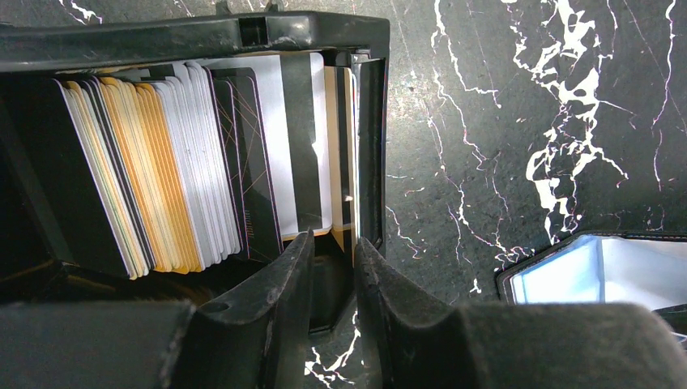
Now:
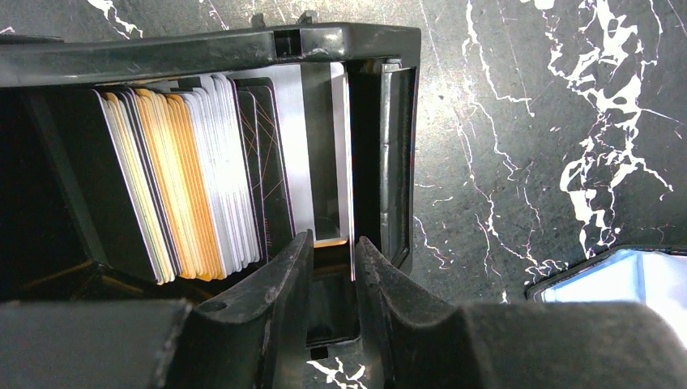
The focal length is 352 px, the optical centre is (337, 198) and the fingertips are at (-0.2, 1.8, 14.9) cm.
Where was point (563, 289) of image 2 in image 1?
[530, 275]
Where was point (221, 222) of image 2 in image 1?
[199, 215]
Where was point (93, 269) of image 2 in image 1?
[57, 268]
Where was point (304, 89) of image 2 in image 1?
[283, 79]
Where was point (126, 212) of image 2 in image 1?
[93, 207]
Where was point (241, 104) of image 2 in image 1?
[217, 93]
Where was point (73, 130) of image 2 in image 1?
[30, 122]
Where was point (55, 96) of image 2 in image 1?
[7, 85]
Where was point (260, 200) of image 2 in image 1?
[239, 192]
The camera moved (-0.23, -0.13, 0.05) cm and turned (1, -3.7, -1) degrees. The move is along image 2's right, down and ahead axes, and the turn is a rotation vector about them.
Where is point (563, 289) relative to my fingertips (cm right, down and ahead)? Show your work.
Match in image 1: (530, 275)
Lens distortion: small
Corrected for the turn = (530, 275) rotated by (-1, 3.7, 1) degrees = (560, 288)
Parallax in x = 560 - 563 = -3 px, too small to triangulate
Estimated depth ≈ 24.5 cm
Right of the camera ≈ 16.0 cm
Down from the camera ≈ 6.5 cm
Offset = (right, down, depth) - fingertips = (16.0, 6.5, 24.5) - (-0.2, 1.8, 14.9) = (16.2, 4.7, 9.6) cm
Between the fingers? no
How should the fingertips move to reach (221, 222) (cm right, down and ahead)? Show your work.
Match in image 1: (199, 215)
Lens distortion: small
Corrected for the turn = (199, 215) rotated by (-1, 3.7, 1) degrees = (224, 219)
Parallax in x = 224 - 221 = 3 px, too small to triangulate
Estimated depth ≈ 15.2 cm
Right of the camera = (x - centre x) · depth / focal length = (221 - 337) · 15.2 / 352 = -5.0 cm
Down from the camera = (y - centre y) · depth / focal length = (222 - 198) · 15.2 / 352 = 1.0 cm
Offset = (right, down, depth) - fingertips = (-5.0, 1.0, 15.2) - (-0.2, 1.8, 14.9) = (-4.8, -0.8, 0.3) cm
Between the fingers? maybe
